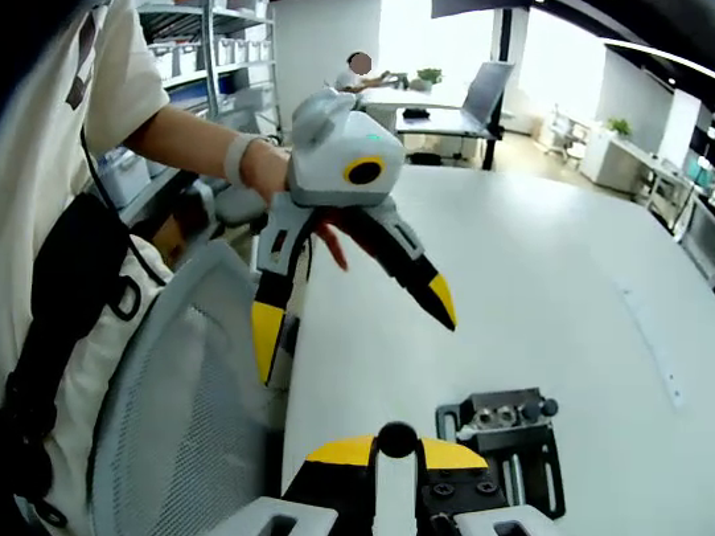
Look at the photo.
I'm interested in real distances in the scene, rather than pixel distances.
spatial distance pixel (x=189, y=490) to pixel (x=506, y=376): 371 millimetres
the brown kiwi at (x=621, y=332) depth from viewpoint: no brown kiwi in this image
measured depth of pixel (x=502, y=459): 190 millimetres
the dark rubber stopper at (x=397, y=437) depth from viewpoint: 107 millimetres
